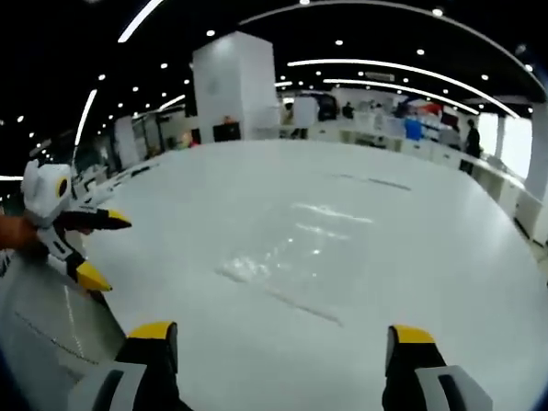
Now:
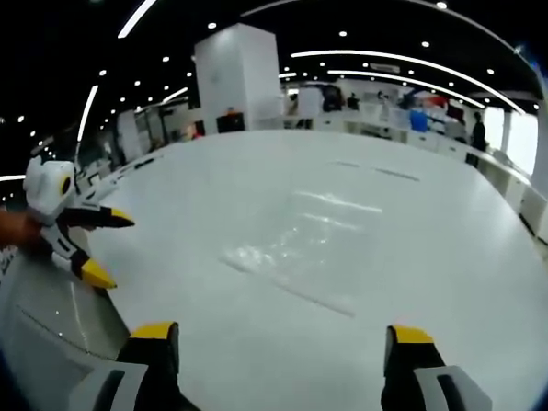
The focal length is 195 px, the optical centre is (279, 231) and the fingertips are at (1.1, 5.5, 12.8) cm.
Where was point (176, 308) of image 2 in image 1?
[172, 313]
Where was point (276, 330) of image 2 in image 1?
[271, 338]
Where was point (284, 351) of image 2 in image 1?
[279, 359]
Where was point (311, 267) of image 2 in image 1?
[305, 277]
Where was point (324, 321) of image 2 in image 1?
[317, 329]
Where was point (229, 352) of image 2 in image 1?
[225, 358]
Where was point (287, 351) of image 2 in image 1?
[282, 359]
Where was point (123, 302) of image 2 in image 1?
[118, 306]
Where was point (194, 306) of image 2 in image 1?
[189, 313]
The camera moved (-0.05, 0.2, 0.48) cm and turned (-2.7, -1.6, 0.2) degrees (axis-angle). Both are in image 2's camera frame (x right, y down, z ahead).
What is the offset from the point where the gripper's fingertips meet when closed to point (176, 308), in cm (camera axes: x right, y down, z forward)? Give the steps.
Match in image 1: (172, 313)
Lens distortion: too large to triangulate
Depth by eye ~ 17.9 cm
Right of the camera ~ -11.3 cm
Down from the camera ~ 8.4 cm
Offset = (right, down, depth) - fingertips = (-11.3, 8.4, 17.9) - (1.1, 5.5, 12.8) = (-12.4, 2.9, 5.1) cm
Between the fingers? no
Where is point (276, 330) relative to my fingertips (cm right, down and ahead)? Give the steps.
Match in image 1: (271, 338)
Lens distortion: too large to triangulate
Depth by eye ~ 16.0 cm
Right of the camera ~ -0.3 cm
Down from the camera ~ 9.0 cm
Offset = (right, down, depth) - fingertips = (-0.3, 9.0, 16.0) - (1.1, 5.5, 12.8) = (-1.4, 3.5, 3.2) cm
Between the fingers? no
